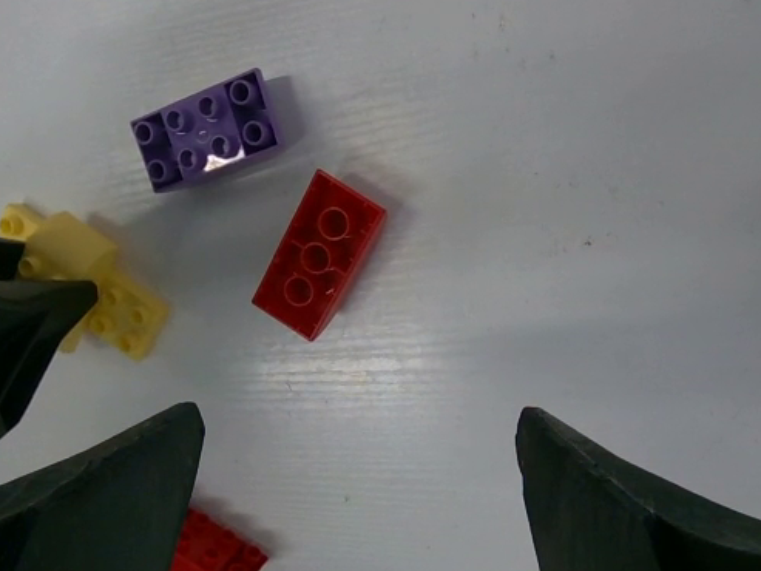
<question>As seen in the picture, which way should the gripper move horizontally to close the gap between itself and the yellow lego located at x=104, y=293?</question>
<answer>left</answer>
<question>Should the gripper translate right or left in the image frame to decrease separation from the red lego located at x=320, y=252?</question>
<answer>left</answer>
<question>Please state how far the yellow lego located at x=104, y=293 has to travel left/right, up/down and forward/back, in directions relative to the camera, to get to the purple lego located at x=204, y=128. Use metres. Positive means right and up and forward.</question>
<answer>[0.056, 0.065, -0.033]</answer>
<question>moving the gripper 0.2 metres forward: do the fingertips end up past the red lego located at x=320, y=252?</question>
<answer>yes</answer>
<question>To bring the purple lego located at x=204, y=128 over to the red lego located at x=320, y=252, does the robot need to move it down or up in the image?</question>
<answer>down</answer>
